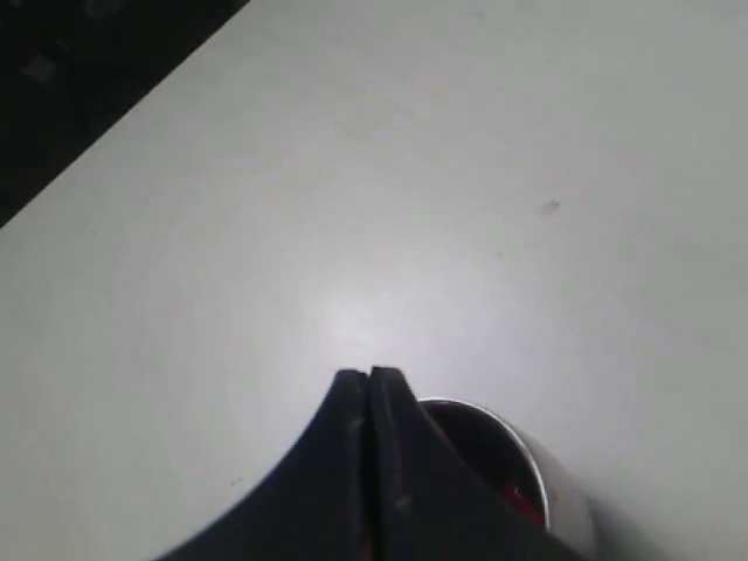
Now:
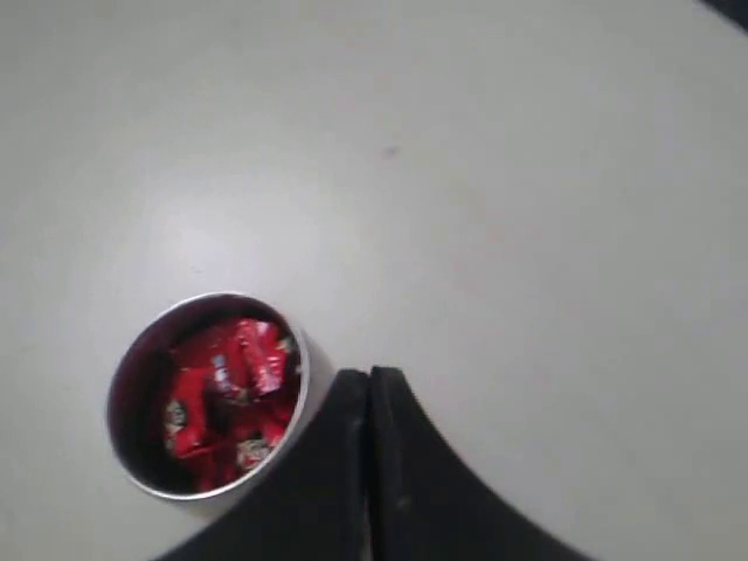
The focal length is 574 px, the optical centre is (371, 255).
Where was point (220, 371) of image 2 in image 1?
hidden
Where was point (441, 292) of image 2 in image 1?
[658, 351]
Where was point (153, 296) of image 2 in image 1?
hidden
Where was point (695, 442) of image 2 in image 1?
out of view
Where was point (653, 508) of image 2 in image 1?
out of view
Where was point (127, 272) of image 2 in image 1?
[310, 387]
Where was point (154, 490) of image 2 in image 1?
out of view
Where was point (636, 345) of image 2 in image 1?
out of view
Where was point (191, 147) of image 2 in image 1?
[345, 250]
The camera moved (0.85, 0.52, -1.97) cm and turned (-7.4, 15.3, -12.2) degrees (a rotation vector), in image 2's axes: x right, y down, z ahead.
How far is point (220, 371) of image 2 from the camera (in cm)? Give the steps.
Match in image 1: hidden, so can't triangulate
Depth by eye ≈ 19.7 cm
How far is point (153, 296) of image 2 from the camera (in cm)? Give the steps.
Match in image 1: hidden, so can't triangulate
Depth by eye ≈ 29.2 cm
